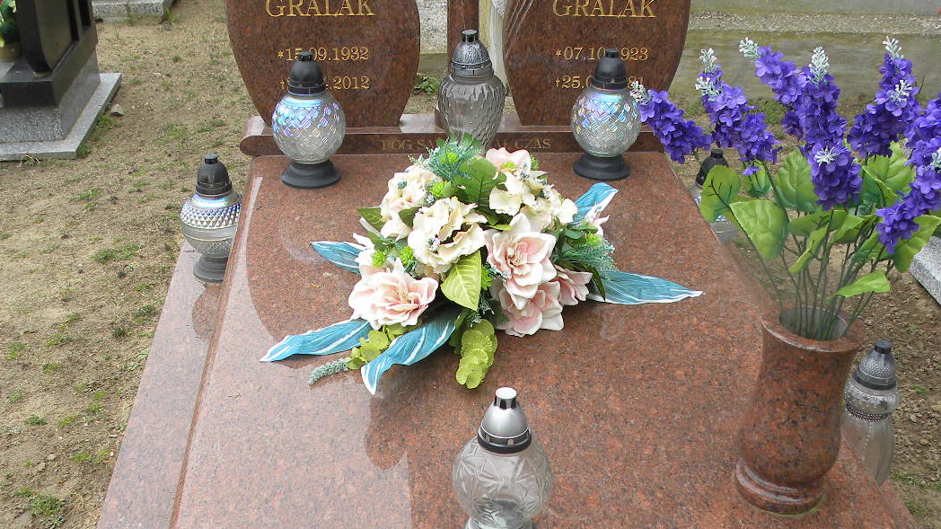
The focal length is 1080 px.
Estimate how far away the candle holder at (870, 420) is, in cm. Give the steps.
Opposite edges: (884, 339), (875, 482)
True span ≈ 25.6 cm
Span in pixels = sqrt((884 - 875)^2 + (482 - 339)^2) = 143 px
Depth = focal length * true span / span in pixels = 1080 * 25.6 / 143 = 193.3 cm
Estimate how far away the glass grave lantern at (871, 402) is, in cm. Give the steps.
Opposite edges: (886, 340), (871, 476)
True span ≈ 24.5 cm
Span in pixels = sqrt((886 - 871)^2 + (476 - 340)^2) = 137 px
Depth = focal length * true span / span in pixels = 1080 * 24.5 / 137 = 193.1 cm
